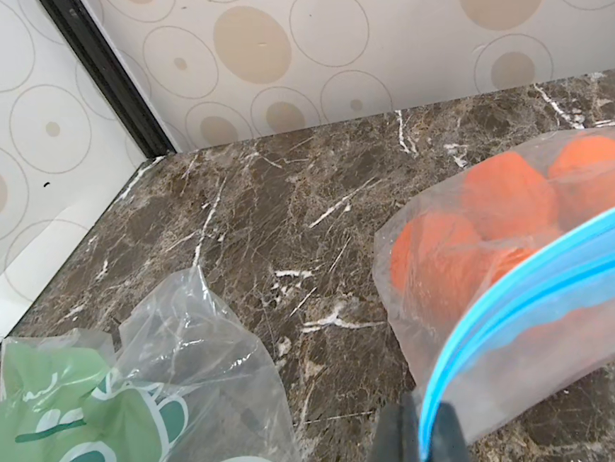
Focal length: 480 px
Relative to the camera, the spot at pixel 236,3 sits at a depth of 61 centimetres.
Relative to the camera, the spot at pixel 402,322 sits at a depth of 37 centimetres.
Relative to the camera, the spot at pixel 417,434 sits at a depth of 9 centimetres.
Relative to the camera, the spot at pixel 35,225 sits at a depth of 66 centimetres.
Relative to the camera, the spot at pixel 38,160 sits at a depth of 66 centimetres.
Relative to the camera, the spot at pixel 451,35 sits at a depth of 56 centimetres.
